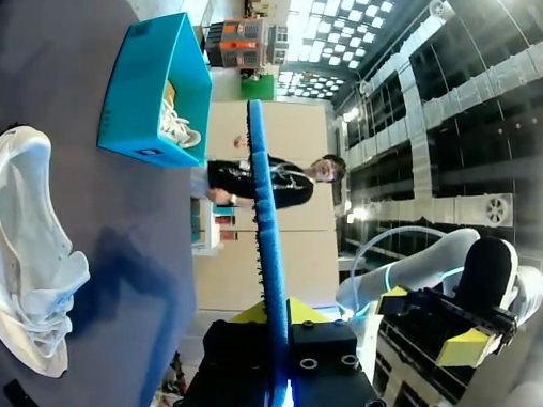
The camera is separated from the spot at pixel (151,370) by 1.4 feet.
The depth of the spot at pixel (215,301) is 6.7 feet.
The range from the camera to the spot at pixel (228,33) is 10.0 feet.
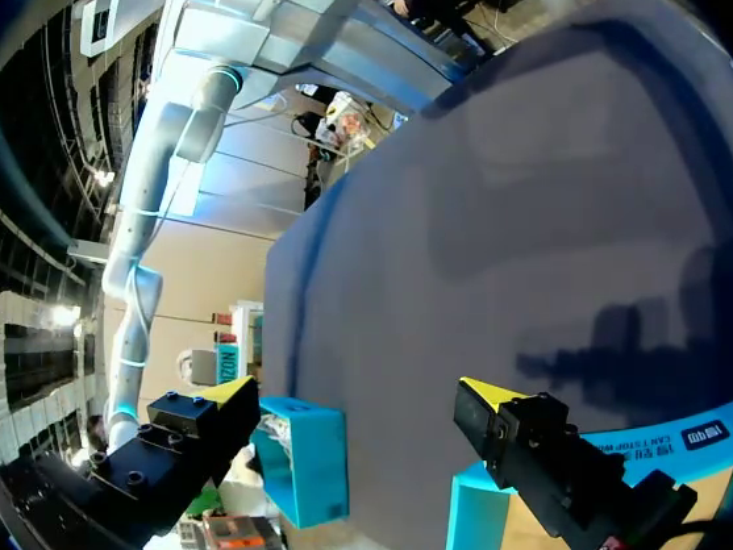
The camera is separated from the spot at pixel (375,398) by 1.7 feet.
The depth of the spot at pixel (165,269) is 6.0 feet.
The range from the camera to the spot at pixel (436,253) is 1.5 feet.
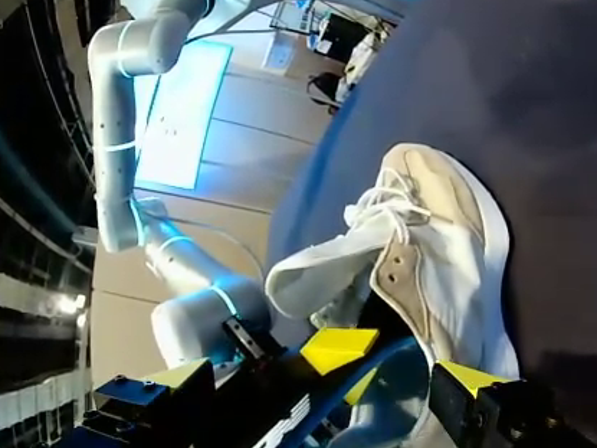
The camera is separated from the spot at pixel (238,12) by 2.1 feet.
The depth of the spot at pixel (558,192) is 0.5 feet.
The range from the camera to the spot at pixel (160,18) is 1.4 feet.
